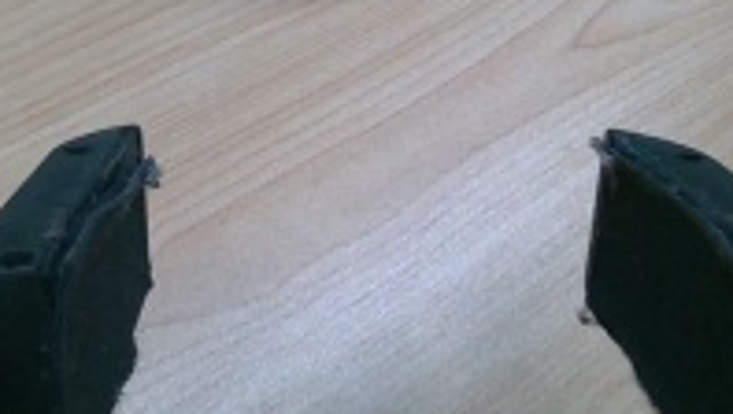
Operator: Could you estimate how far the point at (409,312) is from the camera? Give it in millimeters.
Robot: 150 mm
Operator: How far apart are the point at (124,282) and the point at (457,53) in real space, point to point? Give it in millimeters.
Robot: 125 mm
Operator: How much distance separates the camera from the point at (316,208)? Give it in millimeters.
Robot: 164 mm
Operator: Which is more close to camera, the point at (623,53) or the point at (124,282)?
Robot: the point at (124,282)
